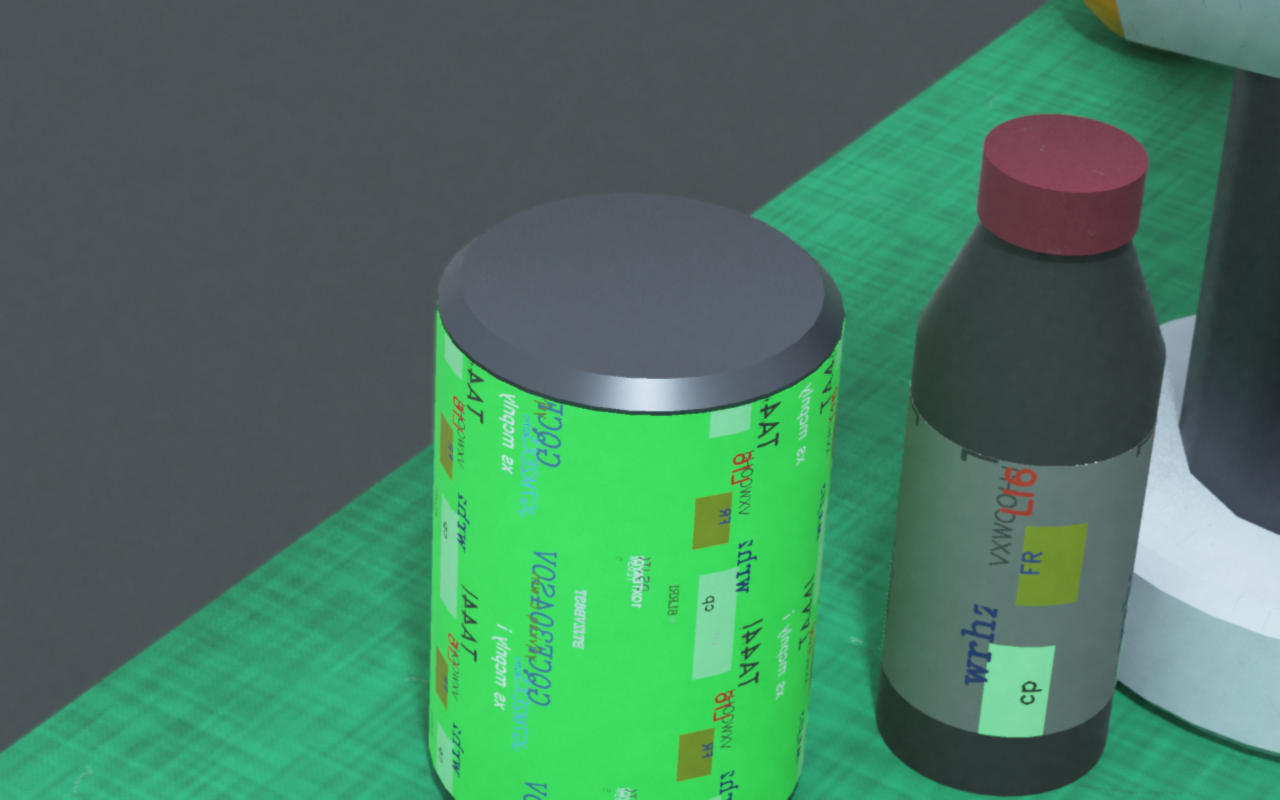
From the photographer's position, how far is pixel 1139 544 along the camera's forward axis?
0.681 m

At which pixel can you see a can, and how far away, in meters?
[629,503], 0.592 meters

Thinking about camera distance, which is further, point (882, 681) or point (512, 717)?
point (882, 681)

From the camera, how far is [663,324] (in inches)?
23.56

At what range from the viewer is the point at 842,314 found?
611mm

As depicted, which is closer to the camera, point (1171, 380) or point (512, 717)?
point (512, 717)

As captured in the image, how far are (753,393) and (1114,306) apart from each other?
75 mm

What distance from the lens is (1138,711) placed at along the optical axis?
2.267 ft

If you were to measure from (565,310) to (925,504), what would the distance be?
0.086 meters

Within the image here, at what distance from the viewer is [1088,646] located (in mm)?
651

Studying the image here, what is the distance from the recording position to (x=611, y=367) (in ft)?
1.921

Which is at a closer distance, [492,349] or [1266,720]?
[492,349]

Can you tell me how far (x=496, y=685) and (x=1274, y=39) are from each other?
18.8cm

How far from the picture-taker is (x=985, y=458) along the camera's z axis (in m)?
0.626

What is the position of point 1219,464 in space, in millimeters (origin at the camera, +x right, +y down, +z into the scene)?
(119, 13, 692)

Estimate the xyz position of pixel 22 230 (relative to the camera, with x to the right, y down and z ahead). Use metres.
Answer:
(-0.450, -0.123, 2.460)

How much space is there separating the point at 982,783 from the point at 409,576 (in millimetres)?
134

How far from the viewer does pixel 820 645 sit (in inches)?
27.75
